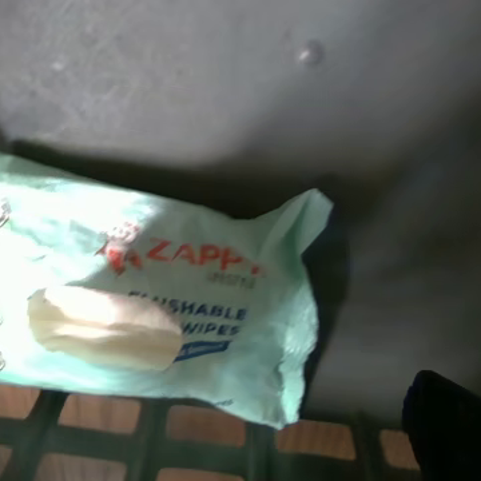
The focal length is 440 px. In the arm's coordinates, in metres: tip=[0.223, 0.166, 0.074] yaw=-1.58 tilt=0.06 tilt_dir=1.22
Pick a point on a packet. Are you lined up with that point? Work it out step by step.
Packet: at (27, 229)
Going straight down, the gripper lands at: (197, 322)
Error right in the picture: about -0.046 m
Error up in the picture: about 0.025 m
Picture right, in the arm's axes = (cos(yaw), sin(yaw)) = (cos(-1.58), sin(-1.58)) = (-0.009, -1.000)
Picture up, in the arm's axes = (-sin(yaw), cos(yaw)) = (1.000, -0.009)
Move = error right * picture right + error up * picture up = -0.046 * (-0.009, -1.000) + 0.025 * (1.000, -0.009) = (0.025, 0.046) m
Target = tip + move = (0.223, 0.166) + (0.025, 0.046) = (0.248, 0.212) m
Distance to move = sqrt(0.025^2 + 0.046^2) = 0.052 m
Lined up (within 0.02 m)? 0.052 >= 0.02, so no
